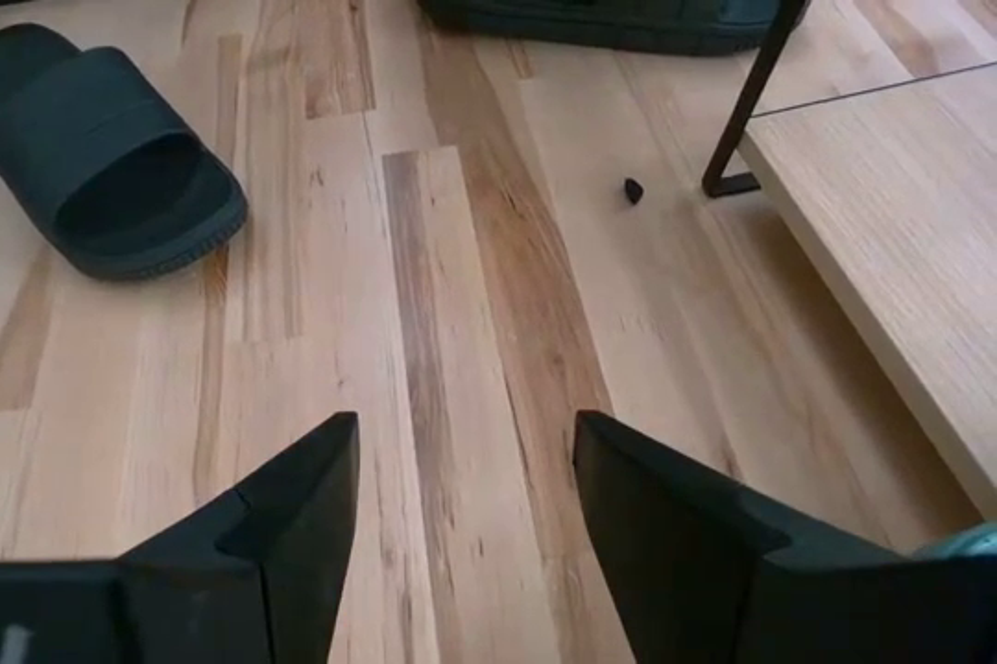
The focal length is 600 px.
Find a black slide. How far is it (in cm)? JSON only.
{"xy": [130, 194], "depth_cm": 31.8}
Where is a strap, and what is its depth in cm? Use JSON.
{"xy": [87, 113], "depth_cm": 30.1}
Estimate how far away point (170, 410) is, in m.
0.280
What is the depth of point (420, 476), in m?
0.255
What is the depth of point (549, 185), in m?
0.328
